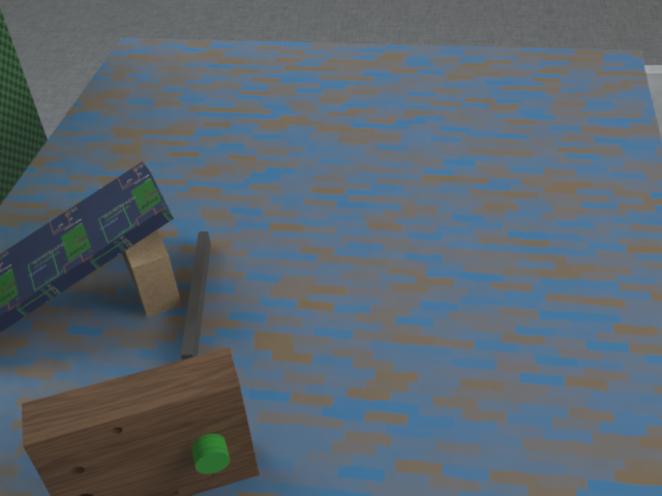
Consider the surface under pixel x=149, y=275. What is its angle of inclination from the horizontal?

approx. 90 degrees

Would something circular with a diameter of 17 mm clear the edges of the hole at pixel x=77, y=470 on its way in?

no

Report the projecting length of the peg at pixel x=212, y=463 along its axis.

approx. 17 mm

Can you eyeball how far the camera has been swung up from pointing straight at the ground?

approx. 48 degrees

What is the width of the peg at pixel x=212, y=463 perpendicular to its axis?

approx. 26 mm

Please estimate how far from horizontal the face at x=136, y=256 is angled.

approx. 0 degrees

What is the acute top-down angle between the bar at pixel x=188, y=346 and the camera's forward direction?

approx. 2 degrees

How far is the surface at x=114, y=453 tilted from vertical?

approx. 0 degrees

